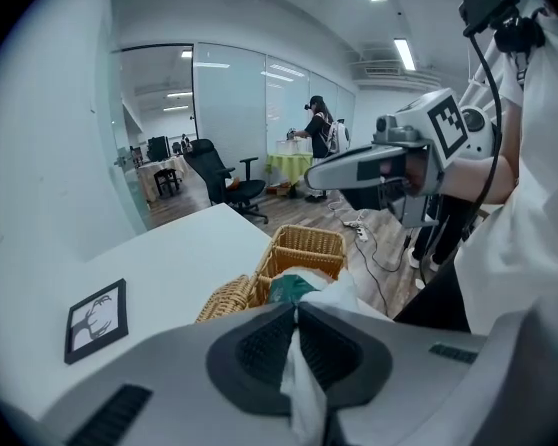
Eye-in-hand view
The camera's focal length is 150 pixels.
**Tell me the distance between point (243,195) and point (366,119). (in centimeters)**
Around 393.8 centimeters.

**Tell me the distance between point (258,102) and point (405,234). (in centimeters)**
Around 276.1 centimeters.

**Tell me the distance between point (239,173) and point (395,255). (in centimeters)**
Around 230.5 centimeters.

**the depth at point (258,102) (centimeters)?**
Around 188.3 centimeters.

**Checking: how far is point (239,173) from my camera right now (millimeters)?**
Around 2194 millimeters.

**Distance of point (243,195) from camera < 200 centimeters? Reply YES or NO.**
YES.

